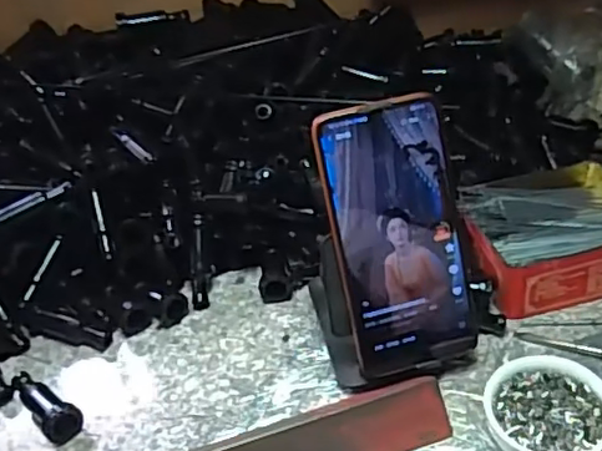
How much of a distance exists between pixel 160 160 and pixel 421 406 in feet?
0.919

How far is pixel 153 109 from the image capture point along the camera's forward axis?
1.947ft

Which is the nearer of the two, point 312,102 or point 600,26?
point 312,102

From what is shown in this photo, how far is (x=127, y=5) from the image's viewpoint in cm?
67.2

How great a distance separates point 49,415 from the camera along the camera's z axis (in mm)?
450

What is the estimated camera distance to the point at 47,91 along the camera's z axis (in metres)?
0.618

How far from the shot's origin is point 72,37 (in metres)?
0.670

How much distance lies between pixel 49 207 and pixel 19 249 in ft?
0.124

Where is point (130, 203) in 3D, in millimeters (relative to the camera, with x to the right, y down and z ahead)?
(-132, -17, 558)

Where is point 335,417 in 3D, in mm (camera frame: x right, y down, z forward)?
(21, 115, 422)

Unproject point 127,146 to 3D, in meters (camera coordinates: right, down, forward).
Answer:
(-0.137, -0.063, 0.571)

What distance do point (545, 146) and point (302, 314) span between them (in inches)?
10.63

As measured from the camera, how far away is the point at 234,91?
0.610 metres

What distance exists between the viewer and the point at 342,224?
42.0 cm

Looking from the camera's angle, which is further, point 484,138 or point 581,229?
point 484,138

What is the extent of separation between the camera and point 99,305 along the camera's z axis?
0.548 meters

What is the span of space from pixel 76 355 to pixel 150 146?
172 mm

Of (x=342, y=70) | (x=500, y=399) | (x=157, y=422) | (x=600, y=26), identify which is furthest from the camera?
(x=600, y=26)

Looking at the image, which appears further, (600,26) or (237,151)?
(600,26)

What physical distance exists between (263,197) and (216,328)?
103 mm

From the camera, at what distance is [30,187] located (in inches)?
22.00

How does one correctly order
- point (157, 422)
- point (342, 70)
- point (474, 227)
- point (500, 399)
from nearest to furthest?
point (500, 399), point (157, 422), point (474, 227), point (342, 70)

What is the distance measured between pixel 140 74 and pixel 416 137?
0.994 ft
